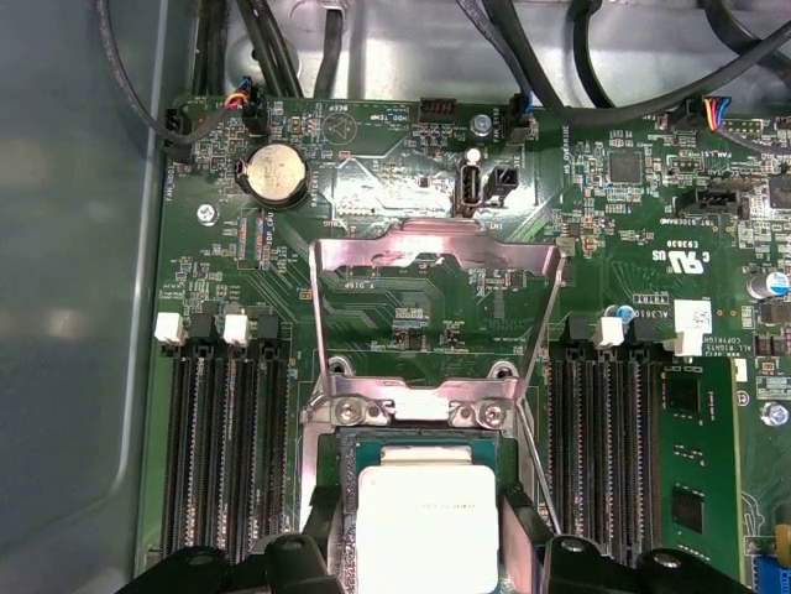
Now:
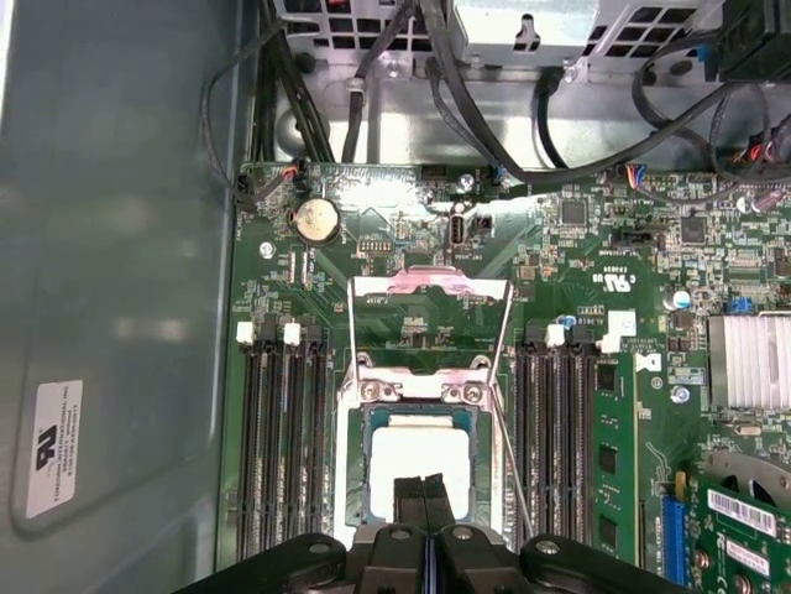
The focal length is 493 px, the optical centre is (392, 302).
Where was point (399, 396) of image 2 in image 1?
[390, 418]
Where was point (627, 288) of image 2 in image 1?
[698, 270]
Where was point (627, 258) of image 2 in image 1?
[698, 228]
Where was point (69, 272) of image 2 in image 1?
out of view
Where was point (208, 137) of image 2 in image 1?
[108, 38]
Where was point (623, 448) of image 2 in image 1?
[712, 494]
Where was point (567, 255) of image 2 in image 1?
[618, 224]
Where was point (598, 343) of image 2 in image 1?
[669, 343]
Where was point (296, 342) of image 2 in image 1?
[241, 340]
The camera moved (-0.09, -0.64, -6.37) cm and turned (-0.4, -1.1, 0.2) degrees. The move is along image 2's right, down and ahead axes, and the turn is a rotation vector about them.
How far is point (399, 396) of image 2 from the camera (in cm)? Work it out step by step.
Same point in image 1: (390, 418)
Lens distortion: small
Corrected for the turn = (390, 418) rotated by (0.4, 1.1, -0.2) degrees = (400, 414)
Parallax in y = 414 − 396 = 18 px
Pixels from centre = 414 − 302 = 112 px
Depth = (focal length × move down − pixels from centre × move ahead) ÷ parallax = (493 × (-0.64) − 112 × (-6.37)) ÷ 18 = (-315.52 − (-713.44)) ÷ 18 = 397.92 ÷ 18 = 22.1 cm
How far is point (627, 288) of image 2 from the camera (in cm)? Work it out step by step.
Same point in image 1: (698, 270)
Lens distortion: small
Corrected for the turn = (698, 270) rotated by (0.4, 1.1, -0.2) degrees = (711, 265)
Parallax in x = 711 − 627 = 84 px
Pixels from centre = 711 − 392 = 319 px
Depth = (focal length × move right − pixels from centre × move ahead) ÷ parallax = (493 × (-0.09) − 319 × (-6.37)) ÷ 84 = (-44.37 − (-2032.03)) ÷ 84 = 1987.66 ÷ 84 = 23.7 cm
